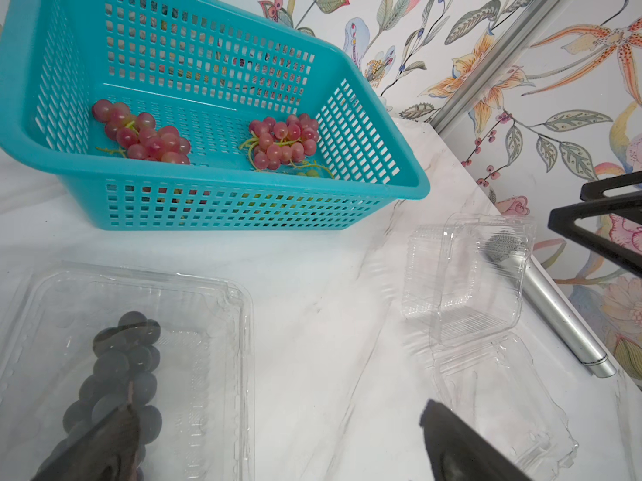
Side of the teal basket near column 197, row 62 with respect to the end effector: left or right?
left

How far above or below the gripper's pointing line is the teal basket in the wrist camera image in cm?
up by 12.3

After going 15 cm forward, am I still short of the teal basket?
yes

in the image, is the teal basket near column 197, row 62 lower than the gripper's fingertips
no

